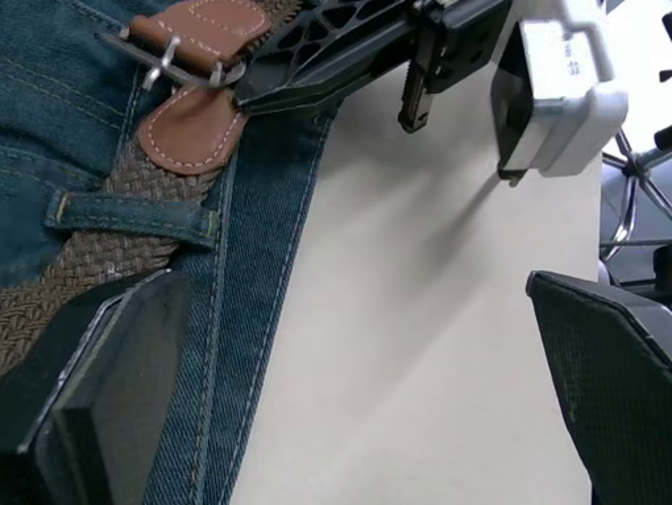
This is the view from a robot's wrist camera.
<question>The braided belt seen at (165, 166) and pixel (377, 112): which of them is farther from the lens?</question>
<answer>Pixel (377, 112), it's more distant.</answer>
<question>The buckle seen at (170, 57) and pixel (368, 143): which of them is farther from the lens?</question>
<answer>Pixel (368, 143), it's more distant.</answer>
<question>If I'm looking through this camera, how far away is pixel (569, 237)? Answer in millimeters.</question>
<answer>Roughly 264 mm.</answer>
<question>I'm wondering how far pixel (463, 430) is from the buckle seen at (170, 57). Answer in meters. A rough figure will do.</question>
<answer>My estimate is 0.18 m.</answer>
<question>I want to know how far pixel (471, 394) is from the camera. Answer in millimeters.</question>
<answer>It's roughly 210 mm from the lens.</answer>
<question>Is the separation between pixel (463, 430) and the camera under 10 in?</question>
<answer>Yes.</answer>
